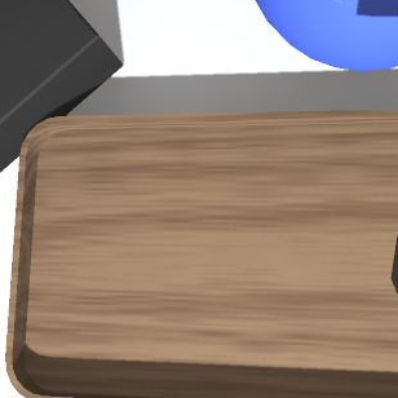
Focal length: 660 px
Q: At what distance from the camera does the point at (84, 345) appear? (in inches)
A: about 7.9 in
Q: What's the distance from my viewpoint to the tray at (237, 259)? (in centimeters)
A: about 19.6 cm
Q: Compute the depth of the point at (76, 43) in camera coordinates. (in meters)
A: about 0.191 m
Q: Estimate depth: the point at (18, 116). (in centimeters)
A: about 19.6 cm
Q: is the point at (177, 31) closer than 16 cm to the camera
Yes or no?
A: no
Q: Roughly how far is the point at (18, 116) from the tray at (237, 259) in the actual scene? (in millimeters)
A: about 78 mm
